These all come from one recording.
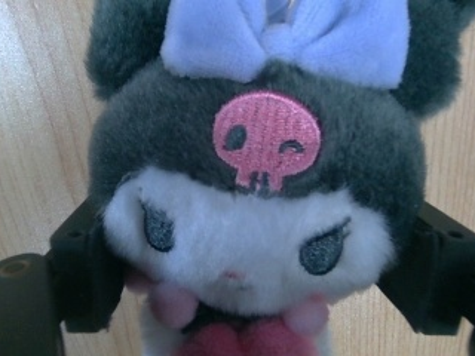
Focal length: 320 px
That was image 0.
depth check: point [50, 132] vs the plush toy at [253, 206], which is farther I'd go with point [50, 132].
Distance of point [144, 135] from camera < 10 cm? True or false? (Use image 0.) true
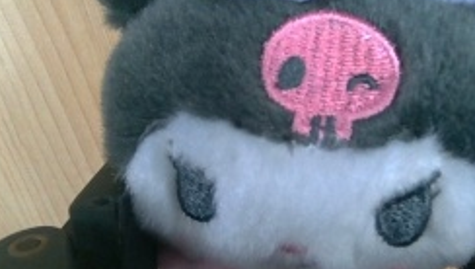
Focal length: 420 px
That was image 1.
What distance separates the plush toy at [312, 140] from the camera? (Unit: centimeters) Around 6.1 cm.
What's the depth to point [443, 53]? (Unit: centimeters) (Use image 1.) The depth is 5.6 cm.
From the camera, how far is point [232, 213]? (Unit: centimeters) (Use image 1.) Its depth is about 6.6 cm.
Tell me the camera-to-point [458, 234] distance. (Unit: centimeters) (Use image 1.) Roughly 6.5 cm from the viewpoint.
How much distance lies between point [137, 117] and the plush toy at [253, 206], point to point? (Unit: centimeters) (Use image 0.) Estimated: 2.8 cm.
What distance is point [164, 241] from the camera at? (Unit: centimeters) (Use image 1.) Roughly 7.8 cm.
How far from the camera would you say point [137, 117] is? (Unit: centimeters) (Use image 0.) Depth: 6.0 cm.
